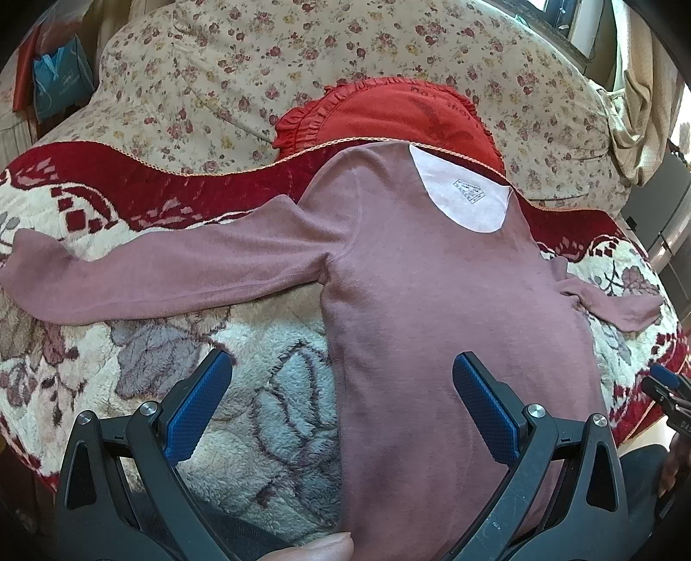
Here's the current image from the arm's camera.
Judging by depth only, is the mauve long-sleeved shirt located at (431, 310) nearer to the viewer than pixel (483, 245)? yes
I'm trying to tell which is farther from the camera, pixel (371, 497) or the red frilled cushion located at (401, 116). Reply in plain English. That would be the red frilled cushion located at (401, 116).
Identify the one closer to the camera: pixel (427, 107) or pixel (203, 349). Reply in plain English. It's pixel (203, 349).
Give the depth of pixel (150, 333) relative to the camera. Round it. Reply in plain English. Its depth is about 0.17 meters.
